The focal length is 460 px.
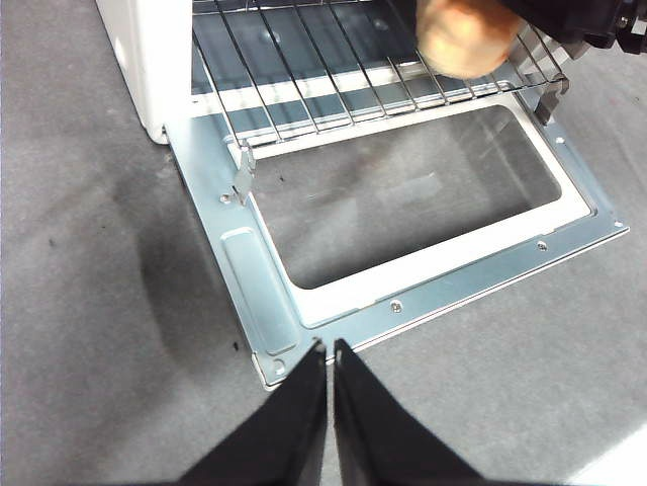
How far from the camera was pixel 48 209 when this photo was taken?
0.273 metres

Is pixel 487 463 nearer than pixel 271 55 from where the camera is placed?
Yes

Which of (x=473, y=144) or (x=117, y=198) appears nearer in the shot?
(x=117, y=198)

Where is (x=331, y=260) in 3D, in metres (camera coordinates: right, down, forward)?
(0.000, 0.012, 0.311)

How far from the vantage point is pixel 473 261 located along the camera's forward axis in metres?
0.292

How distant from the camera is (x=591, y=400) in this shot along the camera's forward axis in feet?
1.062

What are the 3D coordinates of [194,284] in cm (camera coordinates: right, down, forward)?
(-8.3, 2.5, 27.9)

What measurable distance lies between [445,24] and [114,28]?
20.0 cm

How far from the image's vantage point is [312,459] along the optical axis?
8.7 centimetres

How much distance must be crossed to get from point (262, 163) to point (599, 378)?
28.8cm

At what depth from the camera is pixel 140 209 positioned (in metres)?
0.289

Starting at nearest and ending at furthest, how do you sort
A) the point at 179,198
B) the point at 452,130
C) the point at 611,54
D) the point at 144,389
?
the point at 144,389, the point at 179,198, the point at 452,130, the point at 611,54

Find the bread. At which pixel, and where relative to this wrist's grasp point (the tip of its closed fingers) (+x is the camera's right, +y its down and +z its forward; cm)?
(460,36), offset (8.3, -15.9, 16.2)

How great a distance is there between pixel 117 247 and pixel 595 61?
1.679 ft

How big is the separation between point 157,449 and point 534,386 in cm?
24.1

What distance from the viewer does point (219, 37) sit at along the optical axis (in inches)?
13.14

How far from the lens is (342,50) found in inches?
14.33

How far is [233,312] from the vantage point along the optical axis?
27.1cm
